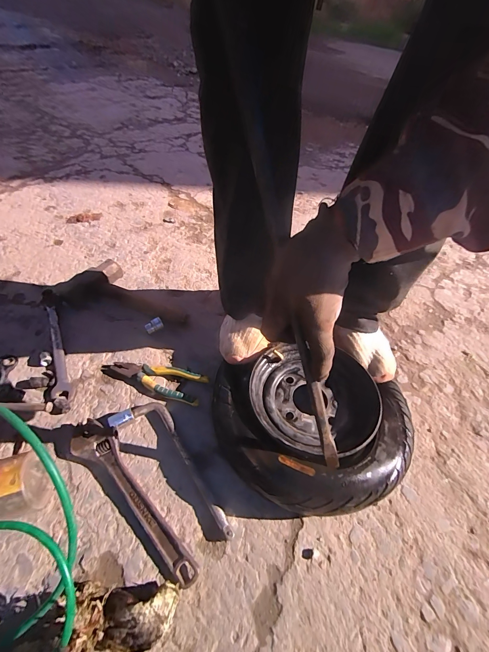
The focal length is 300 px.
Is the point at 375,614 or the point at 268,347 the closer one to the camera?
the point at 375,614

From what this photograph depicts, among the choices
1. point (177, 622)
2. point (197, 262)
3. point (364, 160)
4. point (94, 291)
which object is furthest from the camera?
point (197, 262)

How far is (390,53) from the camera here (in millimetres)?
1797

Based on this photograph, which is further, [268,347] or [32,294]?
[32,294]

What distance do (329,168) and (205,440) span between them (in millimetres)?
1276

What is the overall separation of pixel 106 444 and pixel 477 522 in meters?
0.586

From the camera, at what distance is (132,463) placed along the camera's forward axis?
0.485m

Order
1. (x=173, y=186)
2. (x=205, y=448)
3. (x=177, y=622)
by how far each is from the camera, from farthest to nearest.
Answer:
1. (x=173, y=186)
2. (x=205, y=448)
3. (x=177, y=622)

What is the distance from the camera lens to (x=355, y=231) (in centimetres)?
25.0

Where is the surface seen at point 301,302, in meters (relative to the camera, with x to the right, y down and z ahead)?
(0.052, -0.021, 0.271)

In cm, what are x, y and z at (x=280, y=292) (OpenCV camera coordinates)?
(3.3, -3.1, 27.4)

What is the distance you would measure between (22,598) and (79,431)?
0.207m

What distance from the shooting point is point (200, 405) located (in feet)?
1.781

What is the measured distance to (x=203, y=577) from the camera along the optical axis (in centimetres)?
39.8

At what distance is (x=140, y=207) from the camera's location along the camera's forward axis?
0.999 metres

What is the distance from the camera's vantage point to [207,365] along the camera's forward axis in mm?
610

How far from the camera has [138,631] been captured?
32.8 cm

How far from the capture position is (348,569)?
16.06 inches

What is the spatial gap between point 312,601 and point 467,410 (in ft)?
1.412

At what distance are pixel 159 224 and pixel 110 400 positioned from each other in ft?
1.960

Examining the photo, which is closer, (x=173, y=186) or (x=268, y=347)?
(x=268, y=347)

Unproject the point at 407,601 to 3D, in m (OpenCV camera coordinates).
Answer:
(0.213, 0.359, 0.388)

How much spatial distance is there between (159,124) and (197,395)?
1514 mm
